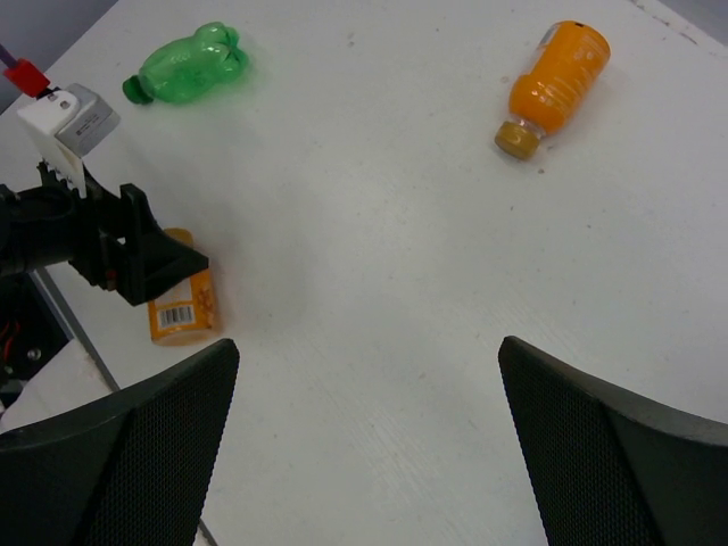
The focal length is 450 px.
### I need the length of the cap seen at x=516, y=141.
3.9 cm.

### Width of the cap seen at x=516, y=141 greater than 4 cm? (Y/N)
N.

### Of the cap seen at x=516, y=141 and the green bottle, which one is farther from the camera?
The green bottle.

